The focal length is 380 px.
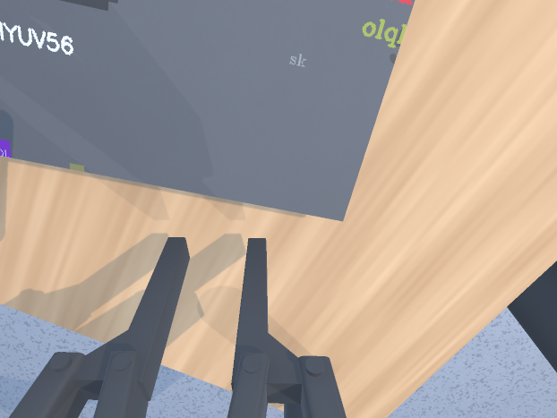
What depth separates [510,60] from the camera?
0.373 ft

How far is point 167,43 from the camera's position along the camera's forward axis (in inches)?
3.92

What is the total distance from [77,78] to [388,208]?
0.348 ft

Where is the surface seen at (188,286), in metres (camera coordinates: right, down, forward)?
(-0.036, 0.032, 0.154)

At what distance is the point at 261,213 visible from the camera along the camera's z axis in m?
0.138

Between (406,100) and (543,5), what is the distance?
43mm

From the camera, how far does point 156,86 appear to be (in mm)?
105

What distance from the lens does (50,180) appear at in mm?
134

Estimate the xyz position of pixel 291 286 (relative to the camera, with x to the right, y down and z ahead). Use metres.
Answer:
(0.005, 0.031, 0.153)

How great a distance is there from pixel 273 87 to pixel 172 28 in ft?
0.098

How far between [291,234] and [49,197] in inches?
3.49

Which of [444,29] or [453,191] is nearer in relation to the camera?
[444,29]

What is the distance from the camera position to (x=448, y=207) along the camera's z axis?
0.136 meters

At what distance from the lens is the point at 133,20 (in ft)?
0.319

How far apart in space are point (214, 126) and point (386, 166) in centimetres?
5.9

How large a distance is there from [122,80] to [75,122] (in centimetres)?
2.0

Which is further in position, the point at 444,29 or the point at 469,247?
the point at 469,247

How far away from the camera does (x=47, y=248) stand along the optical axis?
0.482 feet

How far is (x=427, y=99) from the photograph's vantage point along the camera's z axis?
119 millimetres

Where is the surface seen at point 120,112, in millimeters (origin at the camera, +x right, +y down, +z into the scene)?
(-45, -27, 108)
